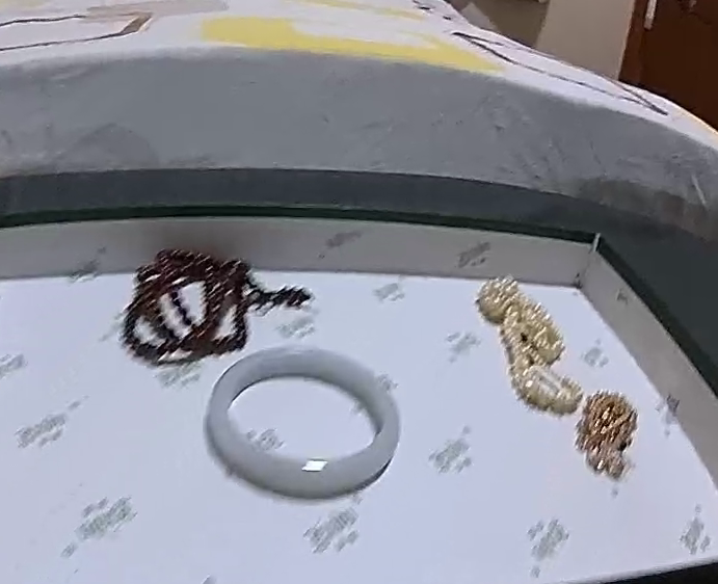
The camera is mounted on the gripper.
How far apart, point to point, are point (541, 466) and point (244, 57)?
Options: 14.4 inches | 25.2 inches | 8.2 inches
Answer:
14.4 inches
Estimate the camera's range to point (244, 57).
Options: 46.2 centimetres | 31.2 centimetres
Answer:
46.2 centimetres
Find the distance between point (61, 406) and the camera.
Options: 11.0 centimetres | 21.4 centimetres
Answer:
21.4 centimetres
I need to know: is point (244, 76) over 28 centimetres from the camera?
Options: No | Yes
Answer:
Yes
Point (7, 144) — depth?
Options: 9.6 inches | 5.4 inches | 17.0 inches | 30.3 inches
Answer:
17.0 inches
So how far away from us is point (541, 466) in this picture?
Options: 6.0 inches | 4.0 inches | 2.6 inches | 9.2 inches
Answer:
9.2 inches
